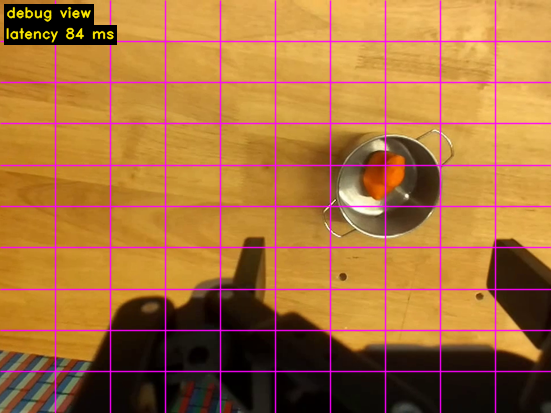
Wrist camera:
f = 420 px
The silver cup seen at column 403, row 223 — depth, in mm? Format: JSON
{"result_mm": 421}
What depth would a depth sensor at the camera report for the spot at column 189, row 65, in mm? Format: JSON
{"result_mm": 424}
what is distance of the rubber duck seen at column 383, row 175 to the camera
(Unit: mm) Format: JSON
{"result_mm": 387}
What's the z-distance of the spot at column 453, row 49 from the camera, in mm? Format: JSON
{"result_mm": 403}
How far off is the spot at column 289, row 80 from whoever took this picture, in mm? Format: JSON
{"result_mm": 421}
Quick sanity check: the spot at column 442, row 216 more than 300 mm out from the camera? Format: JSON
{"result": true}
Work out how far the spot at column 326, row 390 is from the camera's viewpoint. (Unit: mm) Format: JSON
{"result_mm": 75}
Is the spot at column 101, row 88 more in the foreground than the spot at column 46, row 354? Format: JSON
{"result": true}
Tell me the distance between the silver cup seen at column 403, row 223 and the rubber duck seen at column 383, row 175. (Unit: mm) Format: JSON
{"result_mm": 65}
